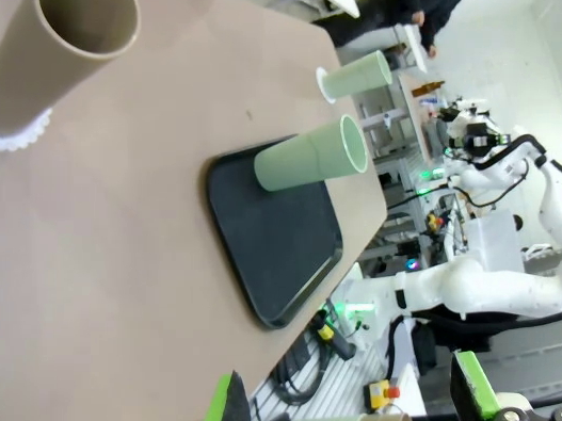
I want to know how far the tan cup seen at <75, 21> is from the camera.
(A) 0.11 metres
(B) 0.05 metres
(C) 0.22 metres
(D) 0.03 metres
(C) 0.22 metres
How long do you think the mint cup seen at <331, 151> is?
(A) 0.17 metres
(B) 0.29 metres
(A) 0.17 metres
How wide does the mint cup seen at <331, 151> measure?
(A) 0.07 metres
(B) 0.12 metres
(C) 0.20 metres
(A) 0.07 metres
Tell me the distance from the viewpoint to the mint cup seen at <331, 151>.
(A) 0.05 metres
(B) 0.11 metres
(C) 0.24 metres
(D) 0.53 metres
(D) 0.53 metres
